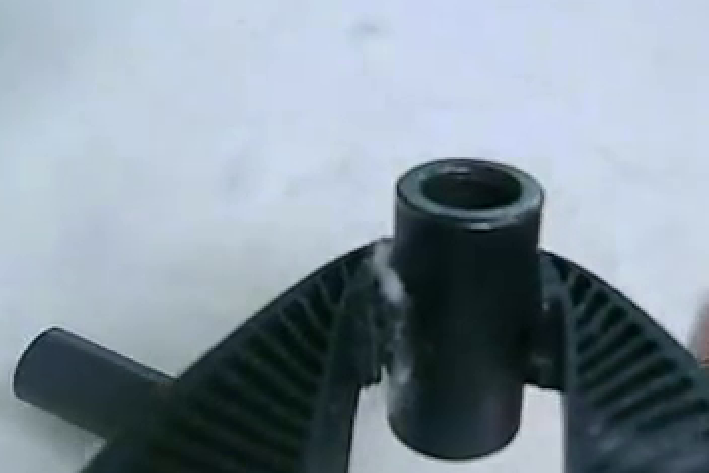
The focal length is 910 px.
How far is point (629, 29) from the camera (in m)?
0.342
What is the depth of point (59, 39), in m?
0.315
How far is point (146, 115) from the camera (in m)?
0.291
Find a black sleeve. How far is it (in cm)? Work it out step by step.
Location: (468, 294)
Edge pixels: (452, 160), (452, 459)
Span in pixels = 459 − 160 = 299 px
Actual span ≈ 4.0 cm
Distance from the camera = focal length × actual span ÷ span in pixels = 910 × 4.0 ÷ 299 = 12.2 cm
